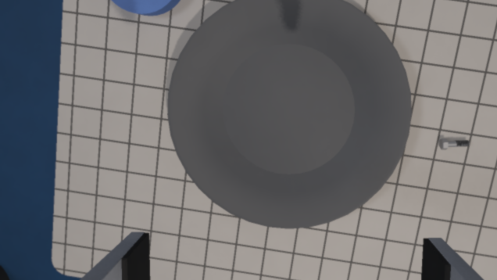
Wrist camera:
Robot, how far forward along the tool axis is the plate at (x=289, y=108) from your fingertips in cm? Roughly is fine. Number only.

20

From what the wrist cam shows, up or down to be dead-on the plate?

up

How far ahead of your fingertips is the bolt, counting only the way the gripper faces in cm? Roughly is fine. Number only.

20

